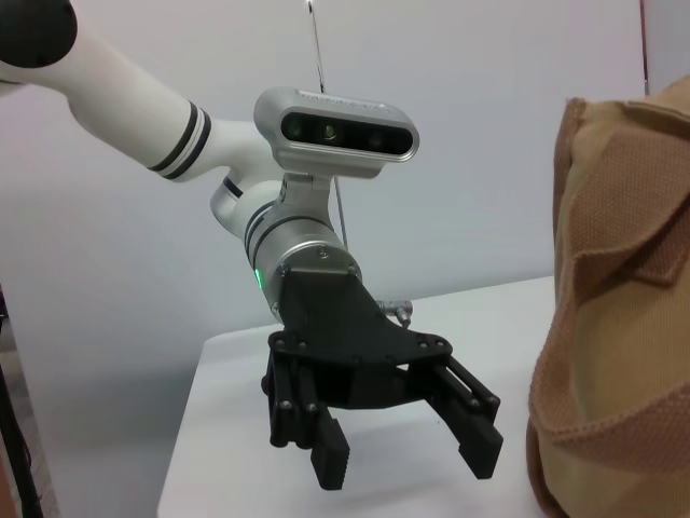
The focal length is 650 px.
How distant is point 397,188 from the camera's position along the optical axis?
0.818m

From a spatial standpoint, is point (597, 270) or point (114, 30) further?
point (114, 30)

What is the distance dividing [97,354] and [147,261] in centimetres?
13.3

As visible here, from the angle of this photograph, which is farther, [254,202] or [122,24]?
[122,24]

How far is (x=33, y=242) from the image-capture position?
78.0 cm

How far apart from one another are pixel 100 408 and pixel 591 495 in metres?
0.665

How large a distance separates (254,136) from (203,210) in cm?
28.2

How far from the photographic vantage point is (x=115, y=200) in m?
0.779

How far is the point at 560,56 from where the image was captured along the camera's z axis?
80.8cm

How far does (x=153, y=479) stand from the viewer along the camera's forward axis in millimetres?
847

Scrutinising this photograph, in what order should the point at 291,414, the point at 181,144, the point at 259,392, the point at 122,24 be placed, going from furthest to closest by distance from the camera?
the point at 122,24, the point at 259,392, the point at 181,144, the point at 291,414

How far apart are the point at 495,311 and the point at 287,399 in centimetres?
46.3

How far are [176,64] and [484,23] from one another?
0.370 meters

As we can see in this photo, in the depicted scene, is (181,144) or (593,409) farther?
(181,144)

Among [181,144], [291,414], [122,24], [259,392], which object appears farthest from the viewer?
[122,24]

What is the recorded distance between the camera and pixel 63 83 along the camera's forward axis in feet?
1.436

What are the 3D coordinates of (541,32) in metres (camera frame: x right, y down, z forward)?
(0.230, -0.277, 0.801)

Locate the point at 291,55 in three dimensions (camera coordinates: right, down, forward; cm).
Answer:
(-7.2, -24.4, 78.0)

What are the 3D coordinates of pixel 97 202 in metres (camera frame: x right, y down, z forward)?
(-0.301, -0.069, 0.778)

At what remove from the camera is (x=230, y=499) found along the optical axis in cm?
44.5

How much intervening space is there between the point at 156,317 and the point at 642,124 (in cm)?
64.1

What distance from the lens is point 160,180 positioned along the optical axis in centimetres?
77.8

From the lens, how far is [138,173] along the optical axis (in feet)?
2.541
